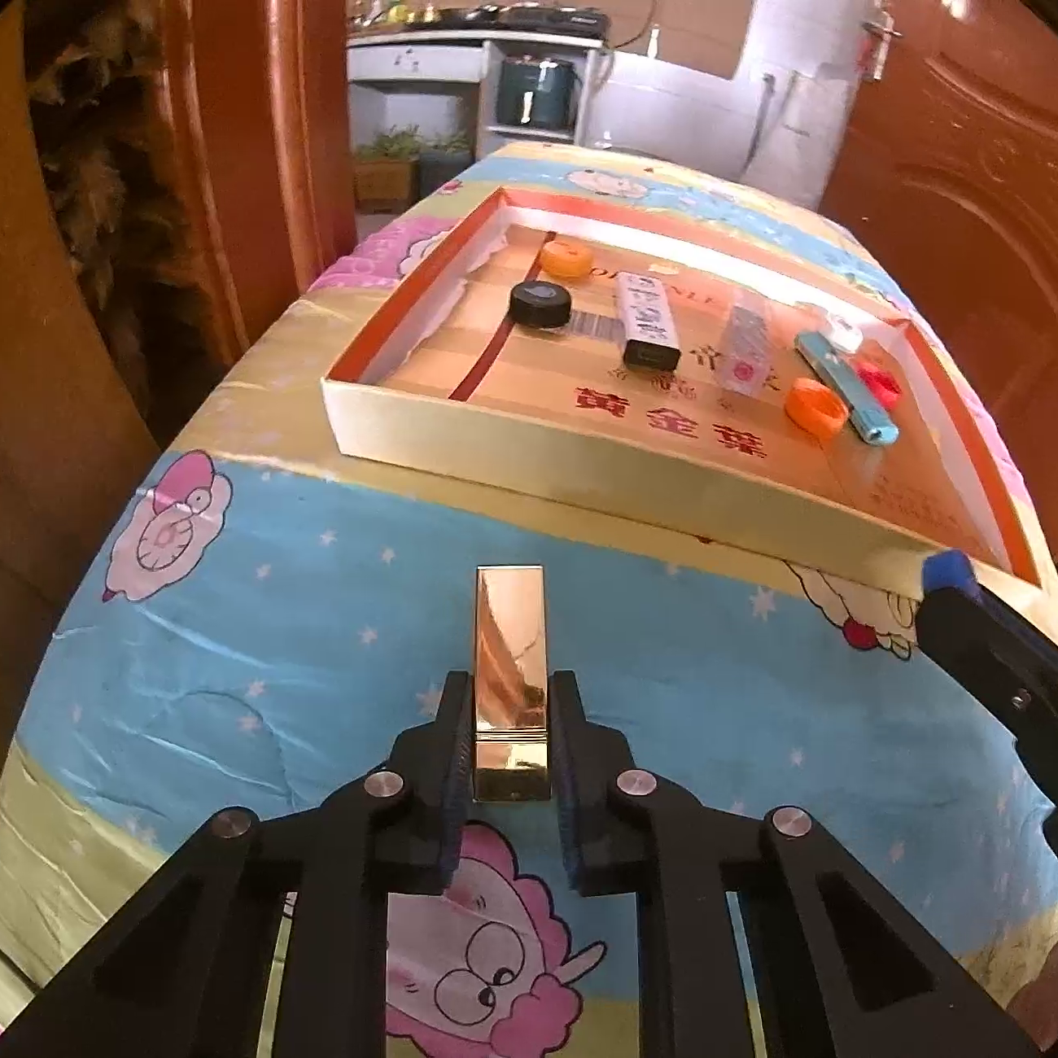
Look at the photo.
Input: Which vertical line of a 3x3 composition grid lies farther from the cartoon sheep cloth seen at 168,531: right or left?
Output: right
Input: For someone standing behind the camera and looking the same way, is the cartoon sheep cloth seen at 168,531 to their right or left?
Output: left
